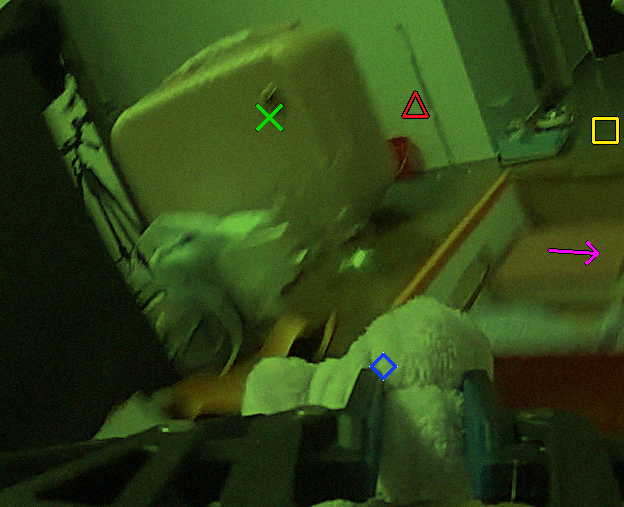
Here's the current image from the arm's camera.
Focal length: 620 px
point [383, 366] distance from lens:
0.140 m.
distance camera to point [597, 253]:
0.383 m.
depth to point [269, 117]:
0.642 m.
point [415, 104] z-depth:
2.924 m.
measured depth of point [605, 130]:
2.815 m.
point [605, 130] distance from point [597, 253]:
2.806 m.
